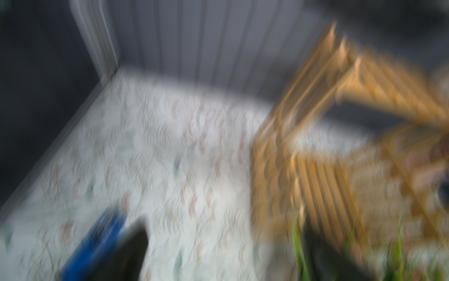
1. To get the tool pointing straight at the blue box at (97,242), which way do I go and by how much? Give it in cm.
Left 18.8 centimetres, then down 14.5 centimetres.
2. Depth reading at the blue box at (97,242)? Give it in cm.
Approximately 23.3 centimetres.
